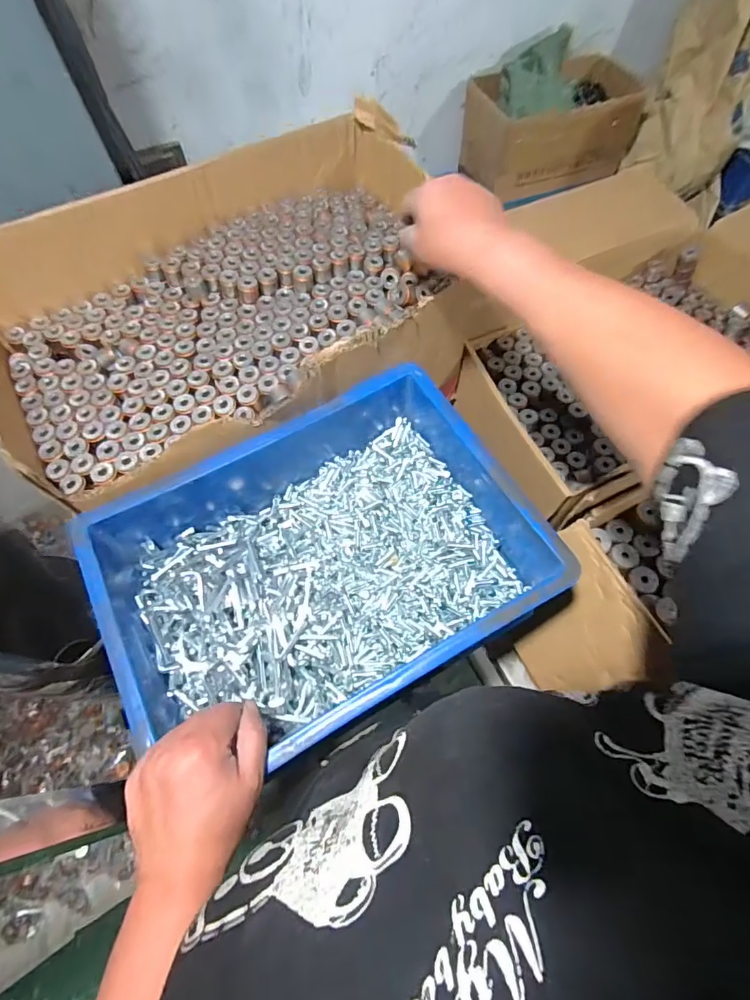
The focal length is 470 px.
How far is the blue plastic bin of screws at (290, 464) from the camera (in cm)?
49.3
